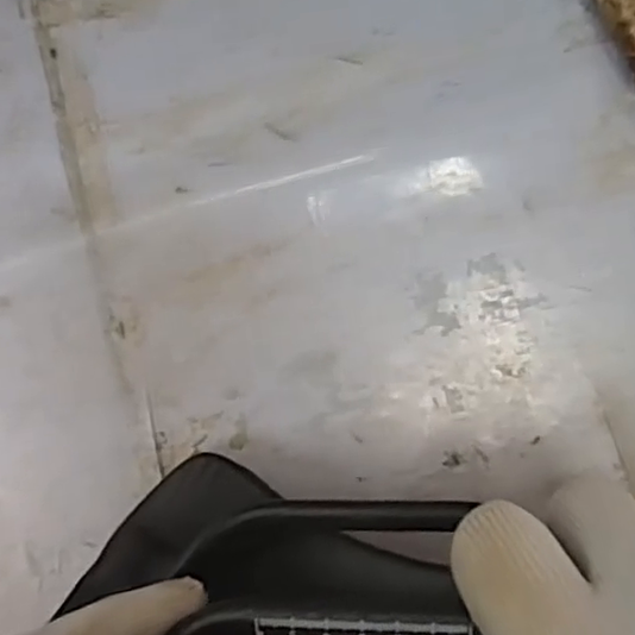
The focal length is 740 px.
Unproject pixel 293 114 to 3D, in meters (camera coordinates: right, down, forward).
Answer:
(-0.010, -0.085, 0.306)

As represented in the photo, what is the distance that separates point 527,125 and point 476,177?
1.27 inches

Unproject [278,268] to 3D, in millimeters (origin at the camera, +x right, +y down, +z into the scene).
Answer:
(-16, -21, 302)

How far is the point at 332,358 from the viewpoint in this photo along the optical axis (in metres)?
0.302

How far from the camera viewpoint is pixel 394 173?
0.999 ft

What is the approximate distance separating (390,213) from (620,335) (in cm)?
10.7

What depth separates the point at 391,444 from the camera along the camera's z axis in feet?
0.985

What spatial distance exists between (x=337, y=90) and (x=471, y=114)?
0.188 ft

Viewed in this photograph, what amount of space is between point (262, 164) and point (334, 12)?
2.90 inches

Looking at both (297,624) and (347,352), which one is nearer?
(297,624)

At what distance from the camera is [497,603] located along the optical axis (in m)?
0.174

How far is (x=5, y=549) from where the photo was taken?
11.43 inches

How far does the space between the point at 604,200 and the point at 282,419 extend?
162 millimetres

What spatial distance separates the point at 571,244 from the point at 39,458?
0.231 meters

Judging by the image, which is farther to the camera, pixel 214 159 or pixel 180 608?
pixel 214 159

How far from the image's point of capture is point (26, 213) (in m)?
0.298

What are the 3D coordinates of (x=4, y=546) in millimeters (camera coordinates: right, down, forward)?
(-121, 87, 290)

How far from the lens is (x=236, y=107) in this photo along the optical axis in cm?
30.5

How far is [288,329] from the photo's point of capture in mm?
301

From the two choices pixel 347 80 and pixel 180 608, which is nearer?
pixel 180 608

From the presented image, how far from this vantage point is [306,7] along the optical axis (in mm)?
310
